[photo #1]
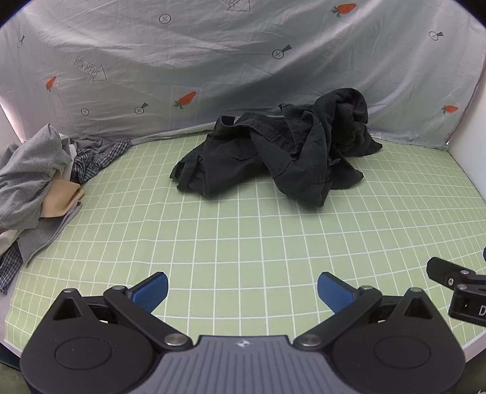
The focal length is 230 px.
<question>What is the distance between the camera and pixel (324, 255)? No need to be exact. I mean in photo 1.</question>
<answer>About 0.38 meters</answer>
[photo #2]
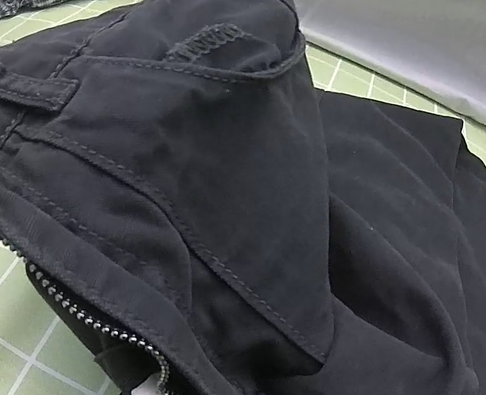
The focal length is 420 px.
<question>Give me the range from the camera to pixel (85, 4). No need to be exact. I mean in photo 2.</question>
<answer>About 0.42 meters</answer>
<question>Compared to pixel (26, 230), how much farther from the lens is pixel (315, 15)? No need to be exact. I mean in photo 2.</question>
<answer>About 0.35 meters</answer>
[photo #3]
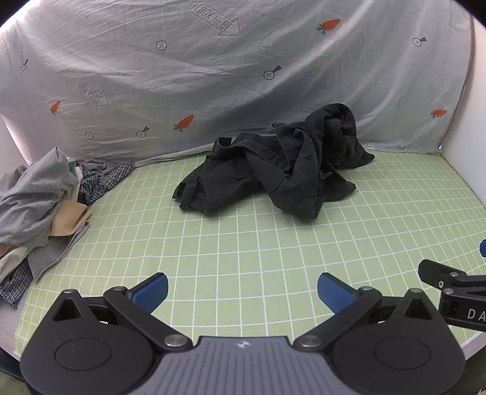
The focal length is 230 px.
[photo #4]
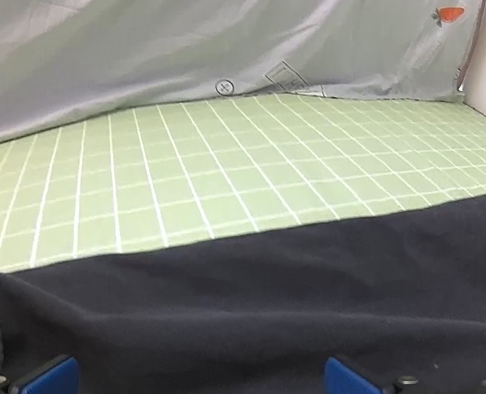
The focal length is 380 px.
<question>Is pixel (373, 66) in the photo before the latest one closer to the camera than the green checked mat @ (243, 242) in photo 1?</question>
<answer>No</answer>
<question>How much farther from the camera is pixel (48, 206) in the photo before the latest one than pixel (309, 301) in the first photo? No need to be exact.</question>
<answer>0.06 meters</answer>
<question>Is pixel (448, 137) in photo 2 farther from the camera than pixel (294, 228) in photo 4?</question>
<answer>Yes</answer>
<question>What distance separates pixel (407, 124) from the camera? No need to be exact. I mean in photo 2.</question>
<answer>About 0.34 meters</answer>
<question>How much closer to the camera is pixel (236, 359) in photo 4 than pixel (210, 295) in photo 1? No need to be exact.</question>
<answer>0.16 meters</answer>
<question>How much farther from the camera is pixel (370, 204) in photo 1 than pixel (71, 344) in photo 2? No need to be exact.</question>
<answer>0.26 meters</answer>
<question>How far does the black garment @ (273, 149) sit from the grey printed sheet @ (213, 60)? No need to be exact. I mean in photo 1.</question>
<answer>About 0.30 meters</answer>
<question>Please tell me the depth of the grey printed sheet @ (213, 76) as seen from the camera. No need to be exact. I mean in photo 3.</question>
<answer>About 0.52 meters</answer>
